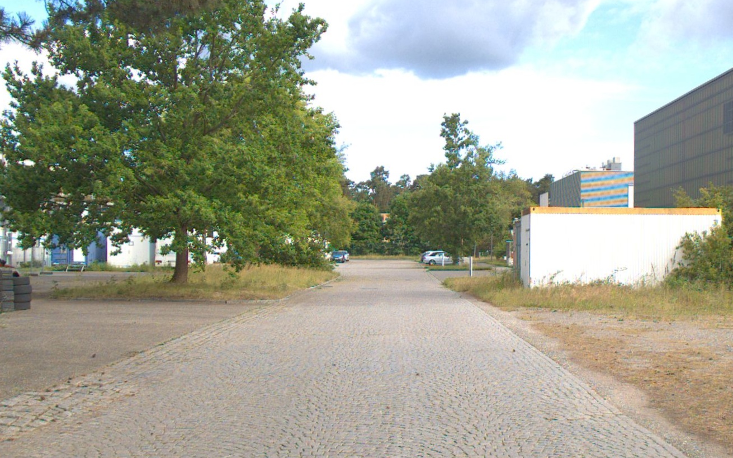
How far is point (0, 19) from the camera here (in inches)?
342

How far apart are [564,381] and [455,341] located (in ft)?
15.6

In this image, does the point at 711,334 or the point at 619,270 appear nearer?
the point at 711,334

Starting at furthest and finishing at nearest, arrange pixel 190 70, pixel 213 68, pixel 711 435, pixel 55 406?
pixel 213 68, pixel 190 70, pixel 55 406, pixel 711 435

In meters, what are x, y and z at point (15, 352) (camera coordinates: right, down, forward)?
(-5.22, 1.75, 13.78)

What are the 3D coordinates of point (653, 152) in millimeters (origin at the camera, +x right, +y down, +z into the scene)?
(19253, -4889, 59719)

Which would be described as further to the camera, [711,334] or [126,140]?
[126,140]

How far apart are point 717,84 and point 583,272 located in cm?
2450

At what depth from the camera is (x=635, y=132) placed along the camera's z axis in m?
64.3

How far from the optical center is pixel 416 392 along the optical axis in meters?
9.82

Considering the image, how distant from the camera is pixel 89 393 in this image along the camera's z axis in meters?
9.71

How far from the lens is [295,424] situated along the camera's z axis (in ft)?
26.4

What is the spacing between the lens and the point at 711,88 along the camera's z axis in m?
48.7

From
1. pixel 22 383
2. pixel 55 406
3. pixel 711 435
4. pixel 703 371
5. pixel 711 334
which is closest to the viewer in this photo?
pixel 711 435

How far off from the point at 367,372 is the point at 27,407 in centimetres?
417

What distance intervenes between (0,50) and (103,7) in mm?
1135

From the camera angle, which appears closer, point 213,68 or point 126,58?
point 126,58

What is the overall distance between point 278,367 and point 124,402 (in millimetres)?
2902

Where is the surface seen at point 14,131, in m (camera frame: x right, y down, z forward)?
(-9.98, -2.64, 26.36)

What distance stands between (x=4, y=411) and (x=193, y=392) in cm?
203

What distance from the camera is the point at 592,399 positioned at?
9.40 metres

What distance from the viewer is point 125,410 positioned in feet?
29.4

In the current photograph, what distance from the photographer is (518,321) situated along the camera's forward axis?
19267 mm
